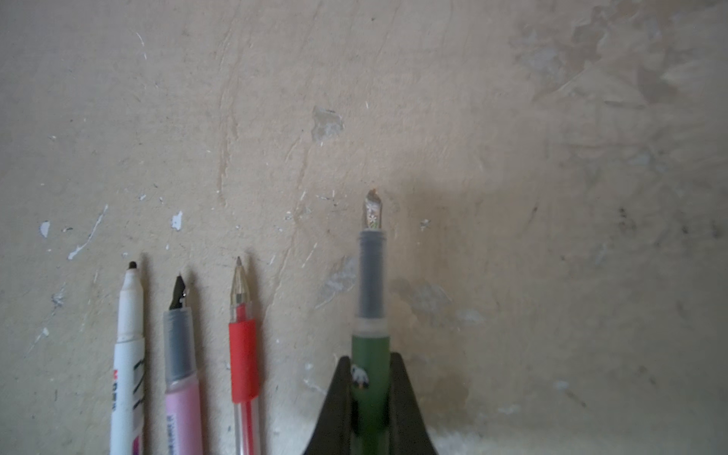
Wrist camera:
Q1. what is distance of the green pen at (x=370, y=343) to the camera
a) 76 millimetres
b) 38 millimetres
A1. a)

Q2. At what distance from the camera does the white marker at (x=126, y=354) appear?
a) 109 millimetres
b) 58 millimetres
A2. a)

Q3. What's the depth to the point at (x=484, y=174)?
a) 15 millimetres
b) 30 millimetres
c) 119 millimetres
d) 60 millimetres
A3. c)

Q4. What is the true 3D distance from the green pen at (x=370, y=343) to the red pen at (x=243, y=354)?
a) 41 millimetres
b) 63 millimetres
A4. b)

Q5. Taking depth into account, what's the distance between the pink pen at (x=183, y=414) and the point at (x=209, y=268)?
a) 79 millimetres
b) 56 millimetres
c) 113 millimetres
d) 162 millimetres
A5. b)

